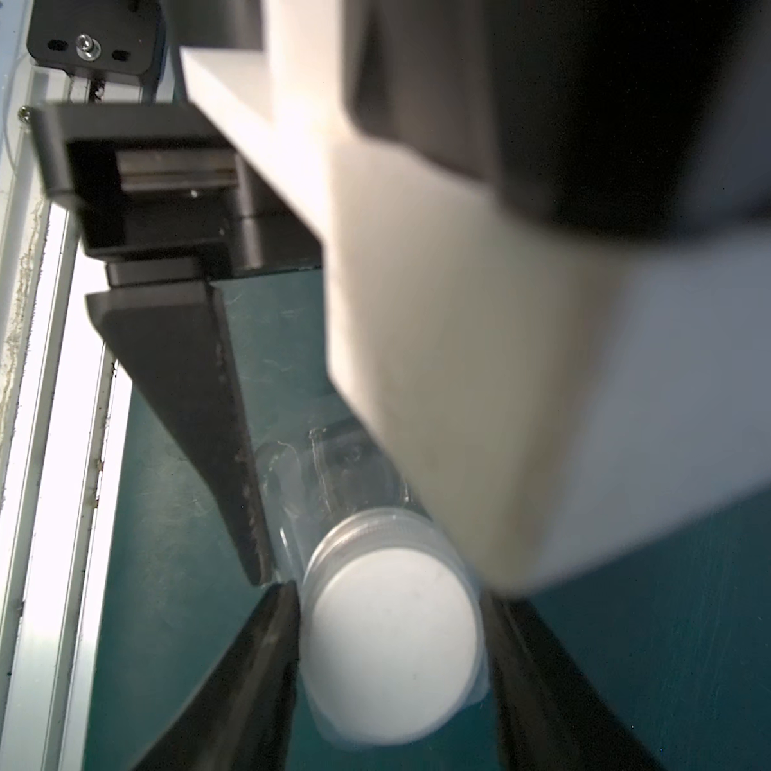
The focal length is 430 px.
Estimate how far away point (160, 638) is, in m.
0.237
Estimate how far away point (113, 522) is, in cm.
24.0
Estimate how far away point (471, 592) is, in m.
0.091
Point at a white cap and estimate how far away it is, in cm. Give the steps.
Location: (392, 651)
Edges: (302, 626), (480, 626)
Size in the image = 480 − 302 = 178 px
True size ≈ 3.7 cm
Depth = focal length × true size ÷ size in the image = 430 × 3.7 ÷ 178 = 8.9 cm
